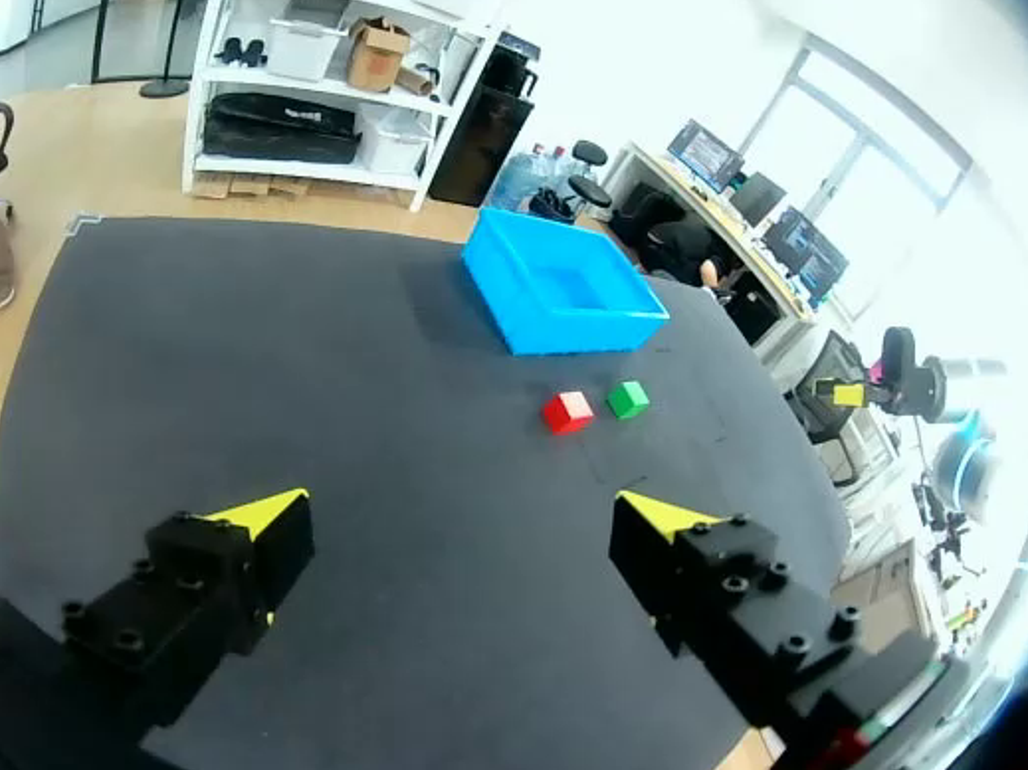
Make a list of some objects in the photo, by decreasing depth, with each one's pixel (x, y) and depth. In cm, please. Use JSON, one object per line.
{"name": "computer monitor", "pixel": [694, 145], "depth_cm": 239.0}
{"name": "computer monitor", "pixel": [757, 196], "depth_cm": 221.3}
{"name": "large water bottle", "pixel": [519, 177], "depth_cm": 220.7}
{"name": "computer monitor", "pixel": [795, 242], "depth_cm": 203.1}
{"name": "white metal shelf", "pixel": [355, 173], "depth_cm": 174.2}
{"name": "white metal shelf", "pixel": [397, 96], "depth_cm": 146.7}
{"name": "black bag", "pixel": [250, 125], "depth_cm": 141.0}
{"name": "cardboard box", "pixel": [379, 50], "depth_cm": 124.6}
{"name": "blue plastic bin", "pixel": [549, 288], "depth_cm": 53.6}
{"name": "green cube", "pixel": [628, 398], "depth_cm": 41.6}
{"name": "red cube", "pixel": [567, 412], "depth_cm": 36.0}

